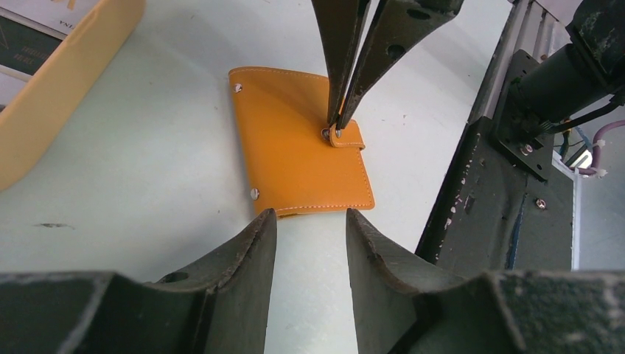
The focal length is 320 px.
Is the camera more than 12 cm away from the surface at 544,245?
yes
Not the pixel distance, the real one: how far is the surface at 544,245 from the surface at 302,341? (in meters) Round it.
0.22 m
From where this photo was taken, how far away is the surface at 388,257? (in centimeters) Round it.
9 cm
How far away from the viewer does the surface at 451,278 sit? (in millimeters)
70 mm
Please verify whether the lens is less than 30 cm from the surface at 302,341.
yes
